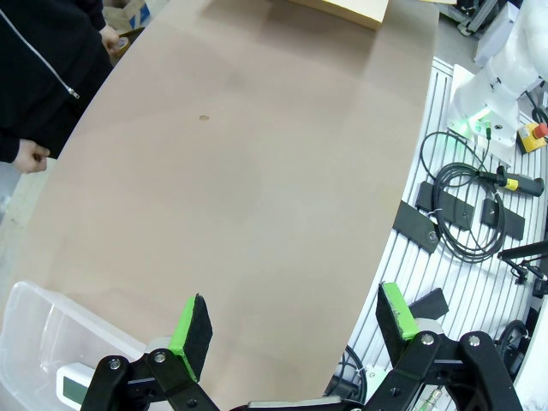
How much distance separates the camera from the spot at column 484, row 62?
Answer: Roughly 159 cm from the viewpoint.
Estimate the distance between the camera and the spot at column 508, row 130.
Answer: It's roughly 62 cm from the lens.
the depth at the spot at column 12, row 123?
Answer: 46 cm or so.
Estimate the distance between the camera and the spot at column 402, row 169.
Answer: Approximately 49 cm.
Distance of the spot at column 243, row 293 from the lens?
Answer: The camera is 44 cm from the spot at column 243, row 293.
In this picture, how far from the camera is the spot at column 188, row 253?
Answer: I'd estimate 45 cm.
